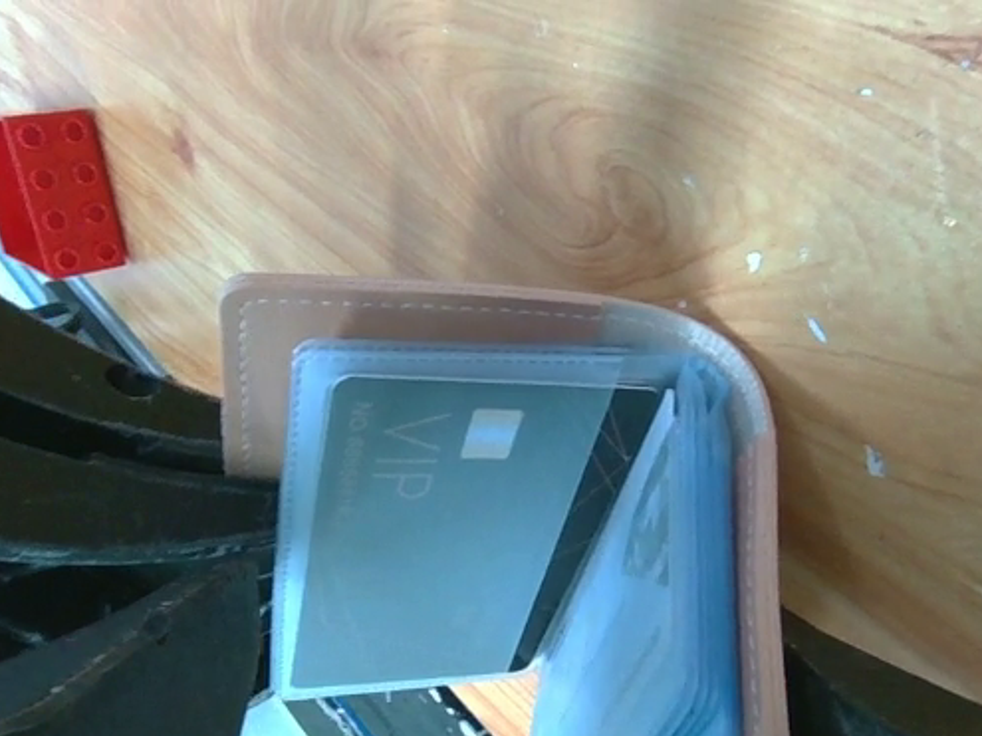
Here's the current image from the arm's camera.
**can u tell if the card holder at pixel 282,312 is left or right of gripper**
For the card holder at pixel 282,312, it's left.

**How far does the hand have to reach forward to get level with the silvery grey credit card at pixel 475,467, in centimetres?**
1.0 centimetres more.

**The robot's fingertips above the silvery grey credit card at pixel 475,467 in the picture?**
No.

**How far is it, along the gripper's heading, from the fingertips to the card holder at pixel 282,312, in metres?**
The card holder at pixel 282,312: 0.014 metres.

